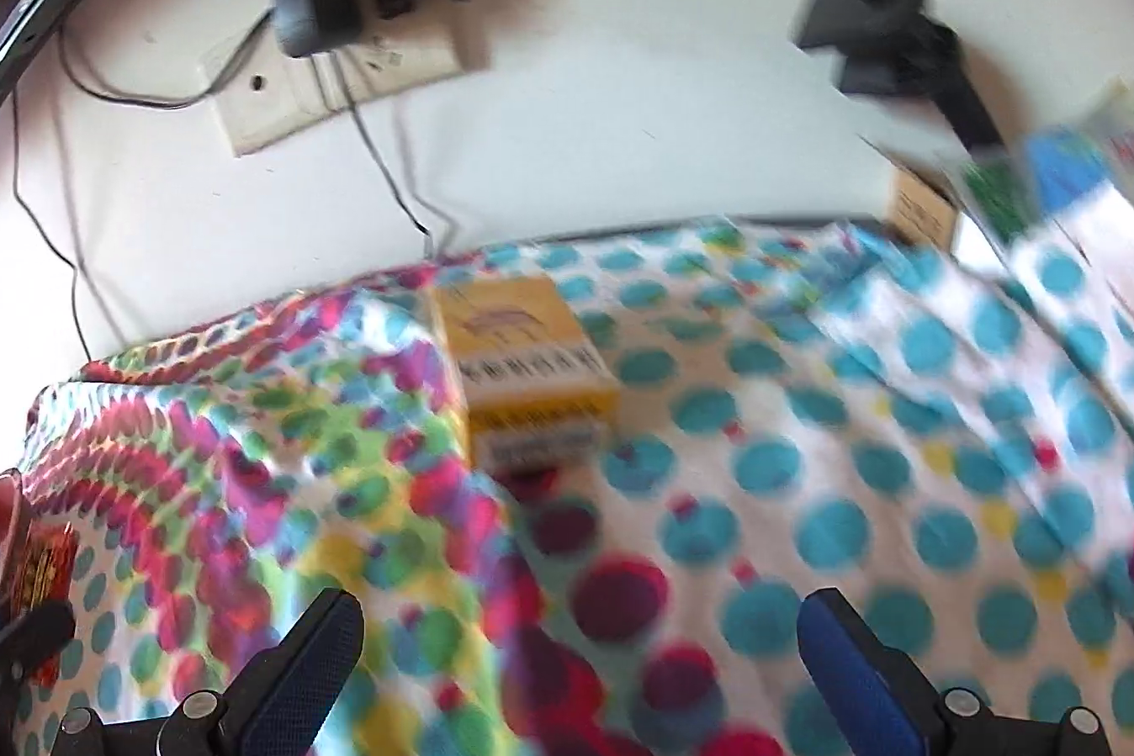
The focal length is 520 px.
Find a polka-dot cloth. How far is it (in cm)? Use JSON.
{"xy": [579, 747], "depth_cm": 11.1}
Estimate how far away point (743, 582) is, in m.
0.139
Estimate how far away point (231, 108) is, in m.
0.223
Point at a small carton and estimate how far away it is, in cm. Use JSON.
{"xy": [537, 386], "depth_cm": 15.6}
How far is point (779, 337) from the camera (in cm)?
20.6
